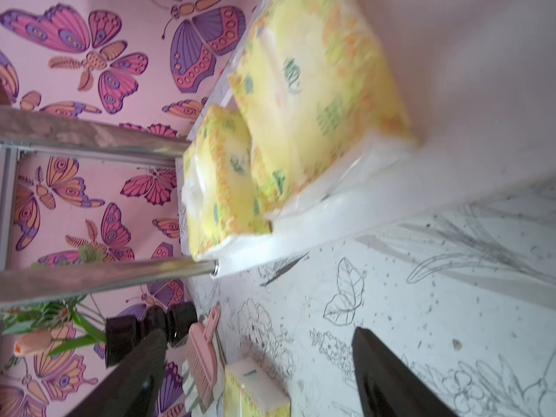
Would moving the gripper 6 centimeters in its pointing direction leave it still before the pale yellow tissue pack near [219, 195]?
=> Yes
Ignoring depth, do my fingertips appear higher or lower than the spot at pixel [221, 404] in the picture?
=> Higher
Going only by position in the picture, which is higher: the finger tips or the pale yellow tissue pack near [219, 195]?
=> The pale yellow tissue pack near [219, 195]
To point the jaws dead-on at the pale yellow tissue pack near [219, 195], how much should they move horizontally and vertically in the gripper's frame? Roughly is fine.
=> Left: 4 centimeters, then up: 1 centimeter
